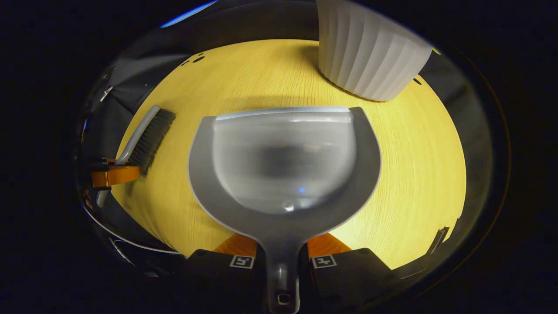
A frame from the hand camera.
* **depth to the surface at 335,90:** 19.3 cm.
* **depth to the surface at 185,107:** 22.0 cm.
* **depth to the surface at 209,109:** 20.5 cm.
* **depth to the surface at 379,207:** 13.4 cm.
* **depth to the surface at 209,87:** 22.8 cm.
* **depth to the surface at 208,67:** 25.1 cm.
